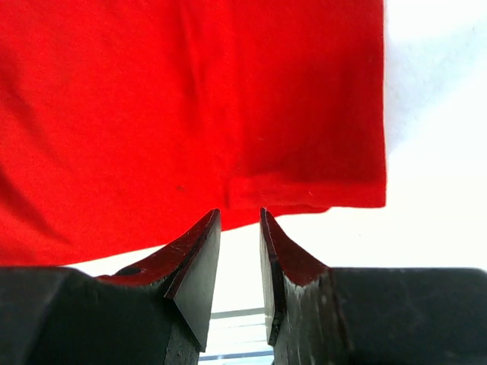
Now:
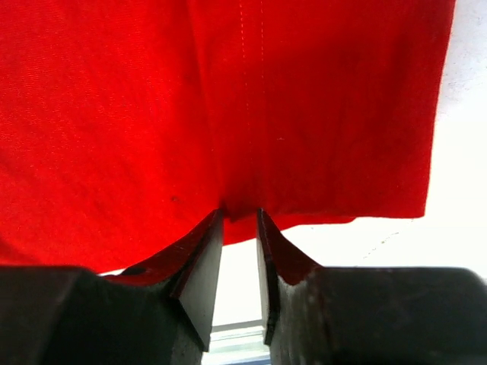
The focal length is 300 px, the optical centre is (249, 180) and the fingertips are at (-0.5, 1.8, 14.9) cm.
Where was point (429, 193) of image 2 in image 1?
[388, 187]
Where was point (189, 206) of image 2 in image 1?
[192, 195]
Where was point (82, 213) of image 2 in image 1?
[107, 199]
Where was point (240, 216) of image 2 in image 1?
[233, 206]
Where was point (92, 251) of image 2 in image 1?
[115, 232]
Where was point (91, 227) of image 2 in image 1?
[114, 212]
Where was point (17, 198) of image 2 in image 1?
[60, 186]
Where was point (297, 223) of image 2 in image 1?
[280, 213]
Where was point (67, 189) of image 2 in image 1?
[96, 179]
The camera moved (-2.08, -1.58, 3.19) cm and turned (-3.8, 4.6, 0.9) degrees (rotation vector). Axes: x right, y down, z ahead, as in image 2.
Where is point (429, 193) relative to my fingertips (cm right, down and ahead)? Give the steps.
Match in image 1: (388, 187)
Lens distortion: small
Corrected for the turn = (388, 187) rotated by (3.8, -4.6, -0.9) degrees = (360, 165)
Disparity in x = 360 - 429 = -69 px
Pixels from centre = 360 - 249 = 111 px
Depth = (focal length * move right - pixels from centre * move ahead) / disparity = (300 * (-2.08) - 111 * 3.19) / (-69) = (-624 - 354.09) / (-69) = -978.09 / (-69) = 14.2 cm
Right of the camera = (x - centre x) * depth / focal length = (429 - 249) * 14.2 / 300 = 8.5 cm
Down from the camera = (y - centre y) * depth / focal length = (193 - 180) * 14.2 / 300 = 0.6 cm
Offset = (right, down, depth) - fingertips = (8.5, 0.6, 14.2) - (-0.5, 1.8, 14.9) = (9.0, -1.2, -0.7) cm
If I closed now, would that point be between the fingertips? no
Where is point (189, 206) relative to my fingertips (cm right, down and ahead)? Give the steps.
Match in image 1: (192, 195)
Lens distortion: small
Corrected for the turn = (192, 195) rotated by (3.8, -4.6, -0.9) degrees = (167, 176)
Disparity in y = 176 - 206 = -30 px
Pixels from centre = 176 - 180 = -4 px
Depth = (focal length * move down - pixels from centre * move ahead) / disparity = (300 * (-1.58) - (-4) * 3.19) / (-30) = (-474 - (-12.76)) / (-30) = -461.24 / (-30) = 15.4 cm
Right of the camera = (x - centre x) * depth / focal length = (189 - 249) * 15.4 / 300 = -3.1 cm
Down from the camera = (y - centre y) * depth / focal length = (206 - 180) * 15.4 / 300 = 1.3 cm
Offset = (right, down, depth) - fingertips = (-3.1, 1.3, 15.4) - (-0.5, 1.8, 14.9) = (-2.6, -0.5, 0.5) cm
If I closed now, would that point be between the fingertips? maybe
